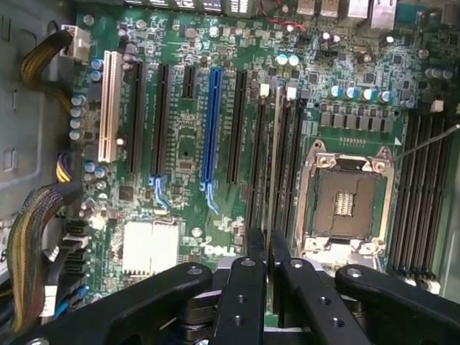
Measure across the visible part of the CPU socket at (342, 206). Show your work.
True span ≈ 7.8 cm
Opposite edges: (297, 201), (388, 211)
Span in the image = √((388 - 297)² + (211 - 201)²) = 92 px
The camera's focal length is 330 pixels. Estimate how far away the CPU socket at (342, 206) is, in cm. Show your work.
Distance = focal length · true span / span in the image = 330 · 7.8 / 92 = 28.0 cm
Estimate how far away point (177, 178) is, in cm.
27.4
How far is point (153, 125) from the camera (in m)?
0.269
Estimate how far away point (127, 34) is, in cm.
26.0
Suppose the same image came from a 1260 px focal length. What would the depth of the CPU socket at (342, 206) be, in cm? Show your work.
Distance = focal length · true span / span in the image = 1260 · 7.8 / 92 = 106.8 cm
